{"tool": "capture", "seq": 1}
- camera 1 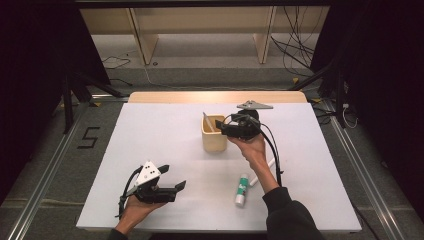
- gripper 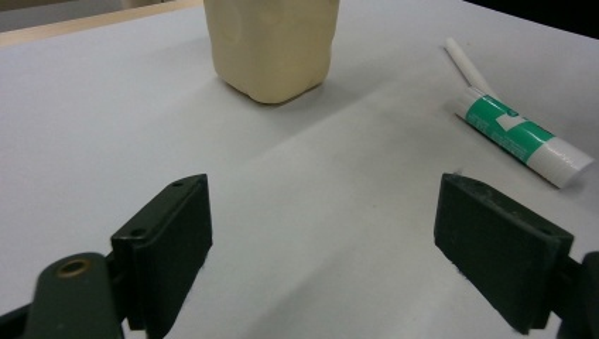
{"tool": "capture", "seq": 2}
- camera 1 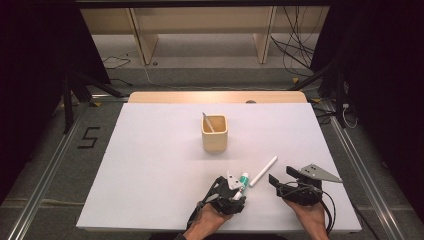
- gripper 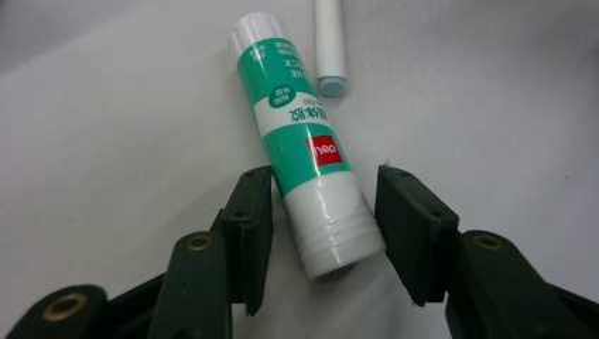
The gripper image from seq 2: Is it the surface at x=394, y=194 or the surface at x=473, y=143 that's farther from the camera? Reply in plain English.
The surface at x=473, y=143 sits farther back.
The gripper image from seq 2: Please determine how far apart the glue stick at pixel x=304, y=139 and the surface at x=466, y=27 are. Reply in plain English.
It comes to 5 inches.
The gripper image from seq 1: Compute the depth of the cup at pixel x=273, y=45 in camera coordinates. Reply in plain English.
The depth is 8 inches.
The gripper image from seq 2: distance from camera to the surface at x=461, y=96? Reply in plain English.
The camera is 6 inches from the surface at x=461, y=96.
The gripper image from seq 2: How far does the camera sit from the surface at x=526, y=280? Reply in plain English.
Depth: 2 inches.
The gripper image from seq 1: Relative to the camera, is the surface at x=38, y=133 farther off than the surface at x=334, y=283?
Yes.
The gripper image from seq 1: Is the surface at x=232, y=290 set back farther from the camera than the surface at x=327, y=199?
No.
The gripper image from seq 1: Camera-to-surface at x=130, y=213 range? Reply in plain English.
Around 7 inches.
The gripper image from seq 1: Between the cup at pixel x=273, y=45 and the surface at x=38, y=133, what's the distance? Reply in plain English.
roughly 7 inches
